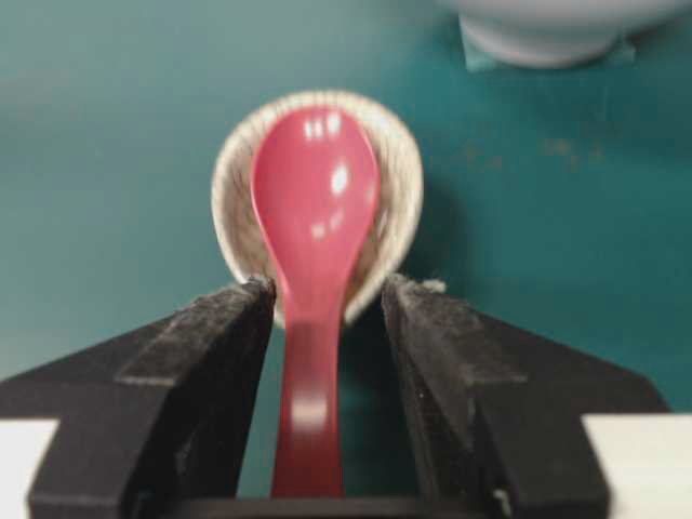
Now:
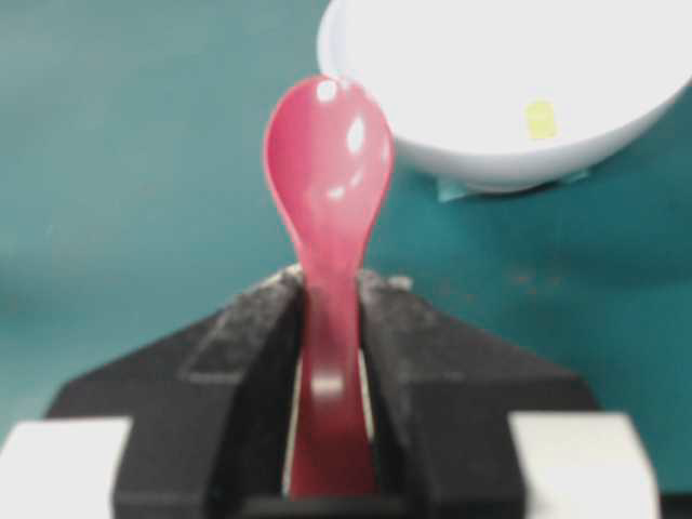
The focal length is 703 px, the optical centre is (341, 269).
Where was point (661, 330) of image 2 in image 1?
out of view
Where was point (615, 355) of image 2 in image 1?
[663, 229]
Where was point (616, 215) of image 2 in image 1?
[665, 94]
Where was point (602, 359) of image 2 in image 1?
[648, 233]
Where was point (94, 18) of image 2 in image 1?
out of view
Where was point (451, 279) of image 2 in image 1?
[477, 144]
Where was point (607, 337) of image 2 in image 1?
[653, 212]
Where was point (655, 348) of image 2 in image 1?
out of view
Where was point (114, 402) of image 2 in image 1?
on the gripper
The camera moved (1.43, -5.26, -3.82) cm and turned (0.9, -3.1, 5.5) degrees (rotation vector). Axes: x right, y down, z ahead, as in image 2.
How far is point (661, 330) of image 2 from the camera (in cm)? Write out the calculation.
Same point in image 1: out of view, so can't triangulate
Estimated depth ≈ 26.8 cm
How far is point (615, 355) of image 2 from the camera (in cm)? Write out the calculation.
Same point in image 1: (663, 229)
Lens distortion: small
Without the rotation = (663, 229) rotated by (-0.9, 3.1, -5.5) degrees = (705, 206)
Disparity in y = 206 − 355 = -149 px
Pixels from centre = 206 − 269 = -63 px
Depth = (focal length × move down − pixels from centre × move ahead) / disparity = (703 × (-5.26) − (-63) × (-3.82)) / (-149) = (-3697.78 − 240.66) / (-149) = -3938.44 / (-149) = 26.4 cm
